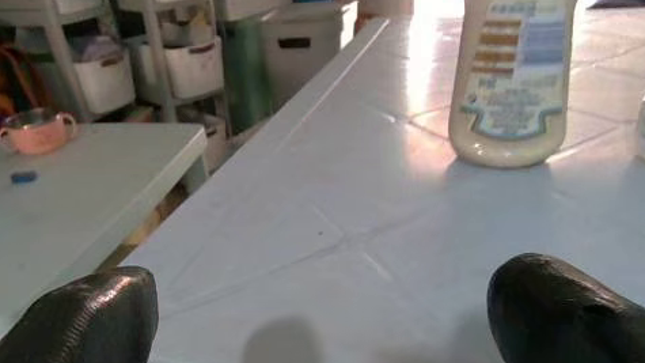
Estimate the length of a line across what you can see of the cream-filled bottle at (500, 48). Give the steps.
Physical size ≈ 5.4 cm
Edges: (459, 44), (570, 56)
Size in pixels = sqrt((570 - 459)^2 + (56 - 44)^2) = 112 px
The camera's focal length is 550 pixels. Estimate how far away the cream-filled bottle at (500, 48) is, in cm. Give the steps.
Distance from the camera = focal length * physical size / size in pixels = 550 * 5.4 / 112 = 26.5 cm
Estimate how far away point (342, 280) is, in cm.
22.6
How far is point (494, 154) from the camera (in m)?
0.296
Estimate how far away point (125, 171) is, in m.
1.019
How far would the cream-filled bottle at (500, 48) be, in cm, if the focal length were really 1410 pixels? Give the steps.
Distance from the camera = focal length * physical size / size in pixels = 1410 * 5.4 / 112 = 68.0 cm
